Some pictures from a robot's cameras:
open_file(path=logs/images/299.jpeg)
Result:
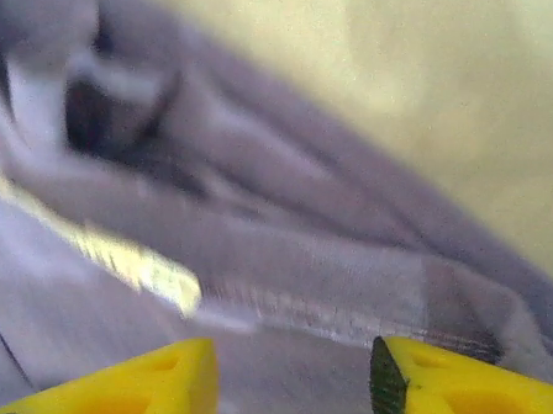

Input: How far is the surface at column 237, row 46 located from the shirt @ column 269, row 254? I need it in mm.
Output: That's roughly 51 mm.
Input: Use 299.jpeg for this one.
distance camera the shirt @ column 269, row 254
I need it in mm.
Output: It's 121 mm away.
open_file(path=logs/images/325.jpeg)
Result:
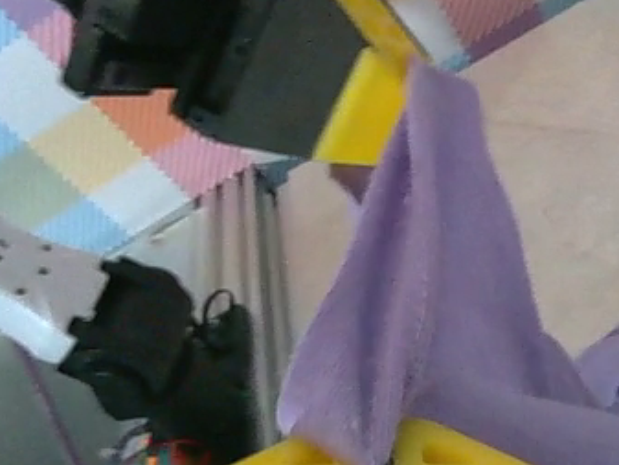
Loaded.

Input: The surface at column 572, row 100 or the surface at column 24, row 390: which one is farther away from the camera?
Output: Farther: the surface at column 24, row 390
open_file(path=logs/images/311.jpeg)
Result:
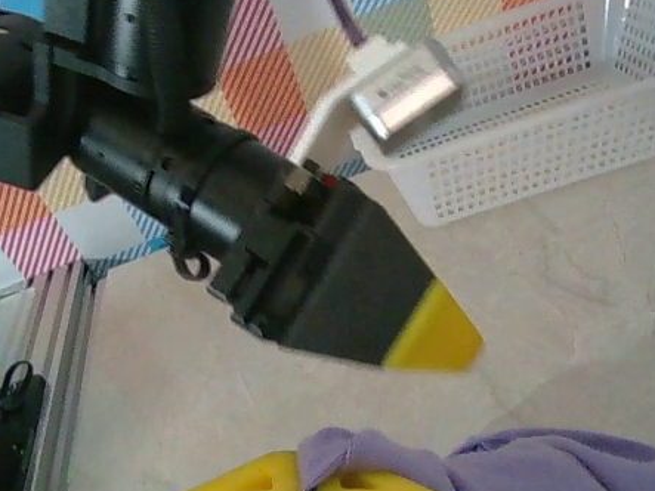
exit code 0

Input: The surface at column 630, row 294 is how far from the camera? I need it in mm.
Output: I'd estimate 457 mm.
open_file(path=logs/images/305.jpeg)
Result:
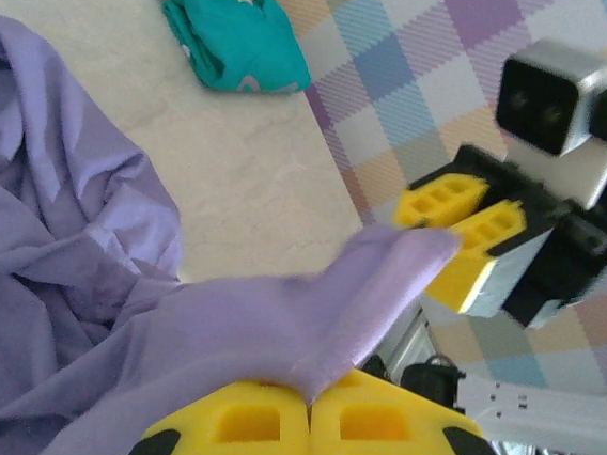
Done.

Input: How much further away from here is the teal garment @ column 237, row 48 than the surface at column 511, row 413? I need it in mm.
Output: 86 mm behind.
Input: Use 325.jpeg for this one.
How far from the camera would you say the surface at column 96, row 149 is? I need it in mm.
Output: I'd estimate 780 mm.
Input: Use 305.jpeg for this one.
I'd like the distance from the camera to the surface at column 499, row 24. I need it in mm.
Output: 620 mm.
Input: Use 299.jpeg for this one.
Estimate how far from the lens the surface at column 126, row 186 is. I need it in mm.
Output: I'd estimate 134 mm.
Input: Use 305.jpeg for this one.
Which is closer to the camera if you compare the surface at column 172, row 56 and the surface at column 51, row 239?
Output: The surface at column 51, row 239 is nearer the lens.
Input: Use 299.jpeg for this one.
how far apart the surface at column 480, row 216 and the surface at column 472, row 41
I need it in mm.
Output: Looks like 35 mm.
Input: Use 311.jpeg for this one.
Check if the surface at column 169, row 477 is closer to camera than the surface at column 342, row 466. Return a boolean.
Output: false
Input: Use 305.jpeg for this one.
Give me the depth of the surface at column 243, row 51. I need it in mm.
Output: It's about 529 mm away.
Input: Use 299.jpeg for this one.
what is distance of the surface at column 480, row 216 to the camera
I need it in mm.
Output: Maybe 100 mm.
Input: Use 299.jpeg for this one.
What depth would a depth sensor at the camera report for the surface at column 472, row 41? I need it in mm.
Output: Estimated at 92 mm.
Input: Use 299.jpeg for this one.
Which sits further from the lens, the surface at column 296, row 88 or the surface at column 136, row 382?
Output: Farther: the surface at column 296, row 88
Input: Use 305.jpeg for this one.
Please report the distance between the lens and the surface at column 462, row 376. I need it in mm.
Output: Somewhere near 483 mm.
